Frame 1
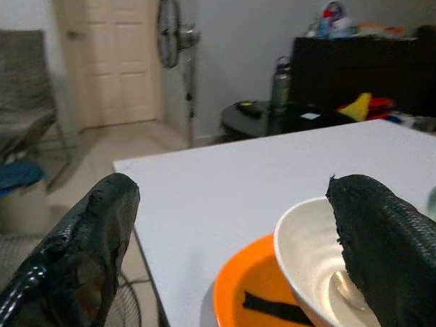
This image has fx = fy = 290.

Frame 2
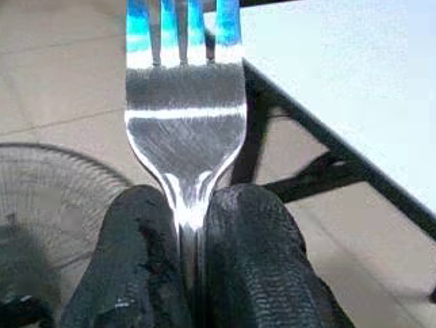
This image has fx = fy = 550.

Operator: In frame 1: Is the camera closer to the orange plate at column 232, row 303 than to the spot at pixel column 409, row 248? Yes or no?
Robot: No.
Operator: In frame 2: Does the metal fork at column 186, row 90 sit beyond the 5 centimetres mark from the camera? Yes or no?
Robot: Yes.
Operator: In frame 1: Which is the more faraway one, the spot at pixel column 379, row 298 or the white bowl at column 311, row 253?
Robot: The white bowl at column 311, row 253.
